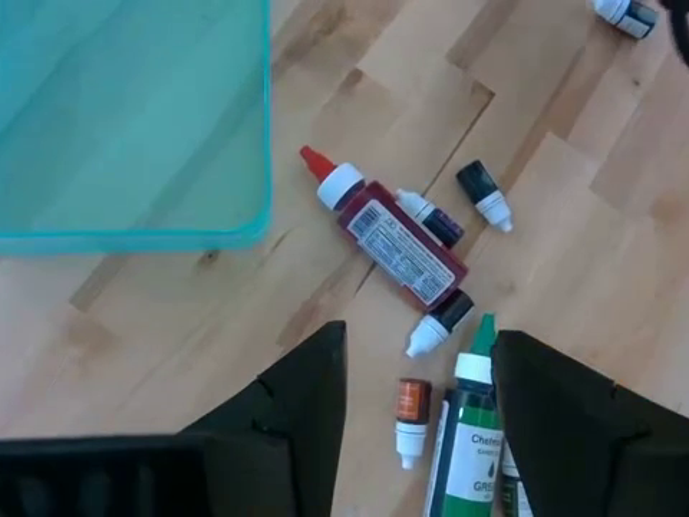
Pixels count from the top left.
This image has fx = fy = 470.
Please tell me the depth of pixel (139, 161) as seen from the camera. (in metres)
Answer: 0.293 m
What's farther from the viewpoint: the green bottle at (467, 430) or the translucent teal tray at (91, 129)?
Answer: the translucent teal tray
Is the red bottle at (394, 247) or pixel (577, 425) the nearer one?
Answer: pixel (577, 425)
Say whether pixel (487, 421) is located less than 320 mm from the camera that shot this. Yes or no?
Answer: yes
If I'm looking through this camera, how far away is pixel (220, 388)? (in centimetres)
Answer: 27.0 cm
